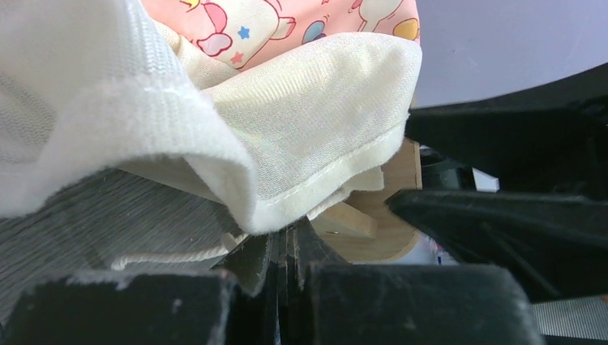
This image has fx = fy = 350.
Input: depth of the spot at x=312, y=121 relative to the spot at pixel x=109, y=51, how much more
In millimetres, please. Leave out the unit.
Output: 52
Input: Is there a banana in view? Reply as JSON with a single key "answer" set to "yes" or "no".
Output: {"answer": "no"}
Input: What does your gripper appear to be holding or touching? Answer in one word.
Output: Cloth
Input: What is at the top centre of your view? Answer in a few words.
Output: Pink fabric with a cartoon print
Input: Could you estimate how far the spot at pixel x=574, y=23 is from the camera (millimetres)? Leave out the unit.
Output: 568
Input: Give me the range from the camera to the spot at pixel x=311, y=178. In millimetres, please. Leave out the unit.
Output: 118
